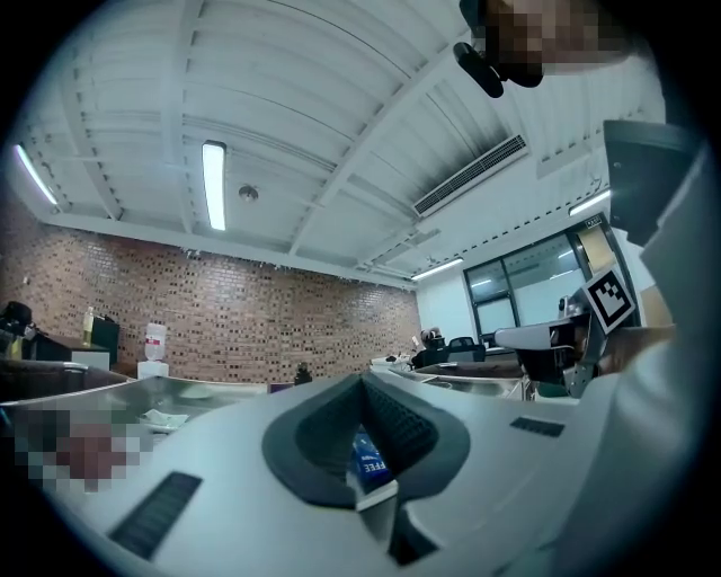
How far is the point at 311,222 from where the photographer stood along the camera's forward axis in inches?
105.24

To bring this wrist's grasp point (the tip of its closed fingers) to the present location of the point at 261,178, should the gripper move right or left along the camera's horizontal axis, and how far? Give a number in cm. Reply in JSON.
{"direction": "left", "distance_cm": 139.3}

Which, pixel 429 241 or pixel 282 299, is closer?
pixel 282 299

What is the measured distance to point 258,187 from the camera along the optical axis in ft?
6.76

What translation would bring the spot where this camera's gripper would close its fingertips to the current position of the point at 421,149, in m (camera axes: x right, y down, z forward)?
(0.756, -1.818, 1.622)

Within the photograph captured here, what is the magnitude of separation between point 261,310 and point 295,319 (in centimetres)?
67.9

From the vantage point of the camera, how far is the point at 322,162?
187.2 cm

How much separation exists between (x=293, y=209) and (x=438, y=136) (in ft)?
7.82

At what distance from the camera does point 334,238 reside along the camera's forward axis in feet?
11.51

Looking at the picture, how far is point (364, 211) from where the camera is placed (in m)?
2.81

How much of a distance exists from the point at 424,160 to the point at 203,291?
4043 millimetres

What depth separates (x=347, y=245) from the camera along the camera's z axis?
382.2cm

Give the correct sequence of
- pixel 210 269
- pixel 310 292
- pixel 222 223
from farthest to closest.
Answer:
1. pixel 310 292
2. pixel 210 269
3. pixel 222 223

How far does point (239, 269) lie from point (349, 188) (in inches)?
98.55

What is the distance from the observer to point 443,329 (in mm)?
5154

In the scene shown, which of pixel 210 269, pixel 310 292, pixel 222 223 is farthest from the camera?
pixel 310 292

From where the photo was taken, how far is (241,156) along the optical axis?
154.6 centimetres

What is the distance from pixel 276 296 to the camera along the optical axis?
3164 millimetres

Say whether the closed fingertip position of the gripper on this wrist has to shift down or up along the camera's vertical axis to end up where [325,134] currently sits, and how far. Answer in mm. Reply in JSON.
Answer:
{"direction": "up", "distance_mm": 1791}

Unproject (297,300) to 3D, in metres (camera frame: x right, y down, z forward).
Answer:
(-1.313, 0.236, 3.416)

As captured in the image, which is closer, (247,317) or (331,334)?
(247,317)

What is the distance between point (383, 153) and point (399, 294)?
4320 mm

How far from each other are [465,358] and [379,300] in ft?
9.85

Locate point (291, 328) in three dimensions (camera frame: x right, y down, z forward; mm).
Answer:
(-1373, 777, 3167)

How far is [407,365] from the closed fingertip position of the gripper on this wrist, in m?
4.18

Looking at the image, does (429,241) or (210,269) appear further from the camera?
(429,241)

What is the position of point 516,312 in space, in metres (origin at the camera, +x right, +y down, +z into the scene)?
(4.256, 0.652, 3.713)
